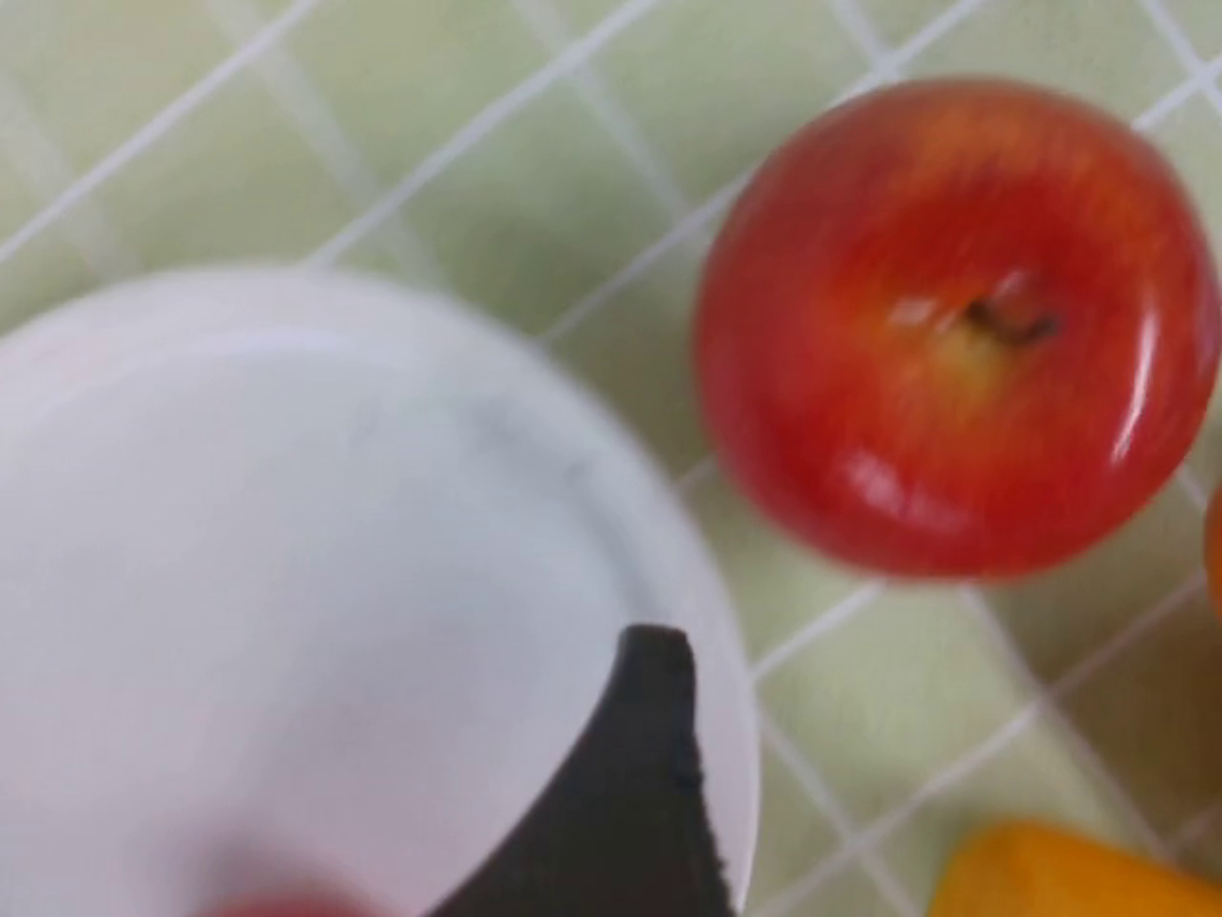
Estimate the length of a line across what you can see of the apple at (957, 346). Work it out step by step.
Real size ~ 7.4 cm
Edge pixels: (957, 79), (957, 575)
Apparent size = 575 - 79 = 496 px
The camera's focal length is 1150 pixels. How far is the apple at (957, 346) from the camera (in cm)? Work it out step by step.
Distance = focal length * real size / apparent size = 1150 * 7.4 / 496 = 17.2 cm
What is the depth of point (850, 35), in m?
0.225
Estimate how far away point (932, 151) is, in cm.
16.5
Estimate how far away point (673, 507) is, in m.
0.210
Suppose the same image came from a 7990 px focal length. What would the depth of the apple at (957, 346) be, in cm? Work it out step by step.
Distance = focal length * real size / apparent size = 7990 * 7.4 / 496 = 119.2 cm
